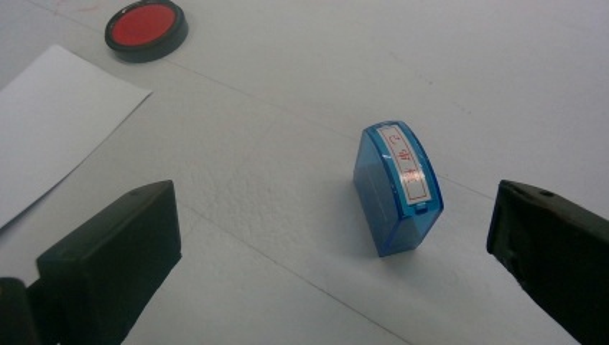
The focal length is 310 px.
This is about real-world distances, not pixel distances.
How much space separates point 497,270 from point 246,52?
0.23 metres

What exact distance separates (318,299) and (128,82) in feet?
0.73

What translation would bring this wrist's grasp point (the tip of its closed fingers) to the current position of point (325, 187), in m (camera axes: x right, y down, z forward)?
(0.004, 0.003, 0.077)

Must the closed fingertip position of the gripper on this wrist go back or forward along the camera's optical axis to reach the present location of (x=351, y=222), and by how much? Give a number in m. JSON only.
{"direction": "forward", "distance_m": 0.065}

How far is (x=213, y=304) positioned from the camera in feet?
0.53

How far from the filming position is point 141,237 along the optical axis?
0.07 metres

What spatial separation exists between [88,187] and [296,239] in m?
0.14

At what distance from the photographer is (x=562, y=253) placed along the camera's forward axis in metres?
0.07

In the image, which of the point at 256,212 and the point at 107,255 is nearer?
the point at 107,255

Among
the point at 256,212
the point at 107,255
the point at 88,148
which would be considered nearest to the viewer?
the point at 107,255

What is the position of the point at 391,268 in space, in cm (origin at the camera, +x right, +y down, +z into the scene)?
(4.6, 5.0, 16.3)

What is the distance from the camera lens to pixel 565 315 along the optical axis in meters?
0.07

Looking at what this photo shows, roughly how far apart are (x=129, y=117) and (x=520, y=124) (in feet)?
0.89

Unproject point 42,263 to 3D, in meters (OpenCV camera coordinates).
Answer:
(-0.046, 0.016, 0.054)

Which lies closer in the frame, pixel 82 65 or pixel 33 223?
pixel 33 223

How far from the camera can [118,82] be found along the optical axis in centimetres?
25.0

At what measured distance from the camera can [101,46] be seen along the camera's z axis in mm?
276

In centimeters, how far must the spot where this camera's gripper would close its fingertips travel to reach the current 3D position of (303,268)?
7.2

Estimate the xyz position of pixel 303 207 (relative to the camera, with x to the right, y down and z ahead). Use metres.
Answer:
(0.000, 0.021, 0.184)

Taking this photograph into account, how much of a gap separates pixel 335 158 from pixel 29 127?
0.757 ft

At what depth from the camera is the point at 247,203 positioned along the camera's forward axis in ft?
0.62

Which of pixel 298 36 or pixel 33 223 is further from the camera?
pixel 298 36

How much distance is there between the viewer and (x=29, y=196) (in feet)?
0.66

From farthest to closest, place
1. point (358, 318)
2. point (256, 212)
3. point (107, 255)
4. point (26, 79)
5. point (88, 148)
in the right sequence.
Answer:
point (26, 79), point (88, 148), point (256, 212), point (358, 318), point (107, 255)

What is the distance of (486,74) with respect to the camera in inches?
8.79

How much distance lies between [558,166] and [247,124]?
0.20m

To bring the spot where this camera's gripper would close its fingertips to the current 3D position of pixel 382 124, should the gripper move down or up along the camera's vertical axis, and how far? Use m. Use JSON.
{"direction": "up", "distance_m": 0.028}
